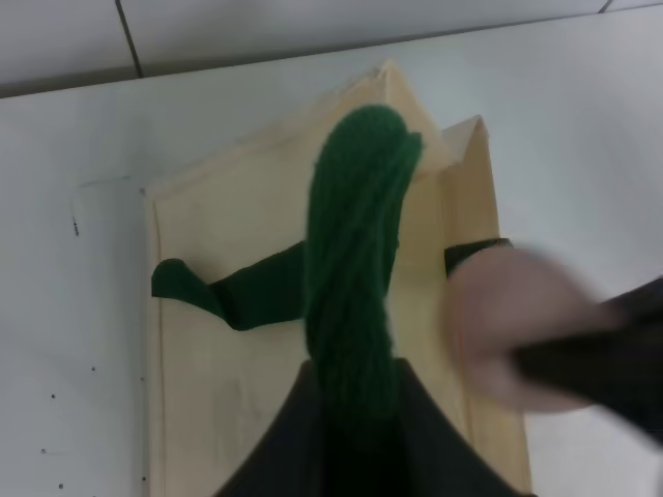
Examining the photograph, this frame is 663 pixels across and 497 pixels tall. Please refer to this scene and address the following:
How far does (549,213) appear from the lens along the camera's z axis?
0.525 metres

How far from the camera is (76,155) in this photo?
18.26 inches

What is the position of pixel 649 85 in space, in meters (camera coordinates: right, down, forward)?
(0.279, -0.150, 0.568)

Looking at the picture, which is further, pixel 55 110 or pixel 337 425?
pixel 55 110

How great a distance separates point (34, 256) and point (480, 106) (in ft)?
1.210

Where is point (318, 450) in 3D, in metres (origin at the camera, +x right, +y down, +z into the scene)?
(-0.003, 0.028, 0.089)

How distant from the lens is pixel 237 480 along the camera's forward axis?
3.20 inches

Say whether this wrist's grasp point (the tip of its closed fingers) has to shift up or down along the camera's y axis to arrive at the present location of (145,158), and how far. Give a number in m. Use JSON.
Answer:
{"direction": "up", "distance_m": 0.100}

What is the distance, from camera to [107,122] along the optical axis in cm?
47.3

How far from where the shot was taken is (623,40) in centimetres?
57.1

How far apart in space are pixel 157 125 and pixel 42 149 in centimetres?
8.3

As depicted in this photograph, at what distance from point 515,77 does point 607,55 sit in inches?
3.62

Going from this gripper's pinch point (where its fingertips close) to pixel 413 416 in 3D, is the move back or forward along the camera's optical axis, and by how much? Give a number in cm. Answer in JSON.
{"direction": "back", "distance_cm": 2.7}

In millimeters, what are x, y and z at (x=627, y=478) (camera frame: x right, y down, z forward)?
(214, 167, 468)

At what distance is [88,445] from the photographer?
421mm

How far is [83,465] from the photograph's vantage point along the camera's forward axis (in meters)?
0.418

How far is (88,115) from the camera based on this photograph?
1.546 ft

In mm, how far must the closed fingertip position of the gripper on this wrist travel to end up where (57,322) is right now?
367

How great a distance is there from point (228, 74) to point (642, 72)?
367 mm

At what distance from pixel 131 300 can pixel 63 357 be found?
0.187 feet

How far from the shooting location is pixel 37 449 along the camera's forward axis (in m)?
0.415

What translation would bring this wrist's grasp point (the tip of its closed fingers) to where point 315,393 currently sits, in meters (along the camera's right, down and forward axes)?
(-0.007, -0.007, -0.020)

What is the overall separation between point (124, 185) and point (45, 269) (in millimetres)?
81

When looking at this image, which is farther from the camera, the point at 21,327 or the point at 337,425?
the point at 21,327

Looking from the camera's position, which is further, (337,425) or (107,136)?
(107,136)
